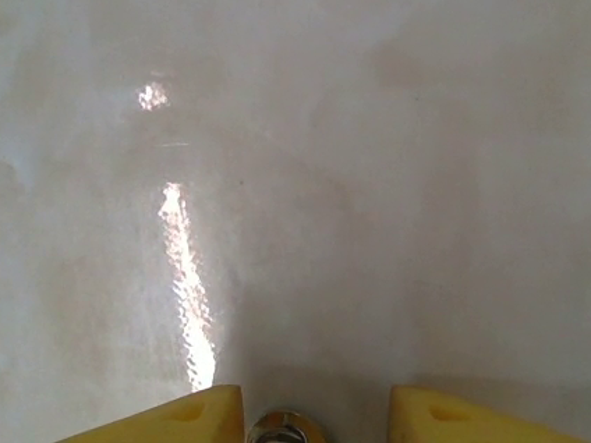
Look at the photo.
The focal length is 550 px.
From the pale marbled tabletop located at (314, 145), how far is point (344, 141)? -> 0.2 in.
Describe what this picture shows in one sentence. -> Two yellow gripper fingers and part of a shiny, rounded metal object appear at the bottom edge, over a glossy, pale marbled surface with bright glare on the left.
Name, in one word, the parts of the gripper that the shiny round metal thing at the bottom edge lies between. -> Fingers
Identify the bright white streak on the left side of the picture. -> A reflection of light
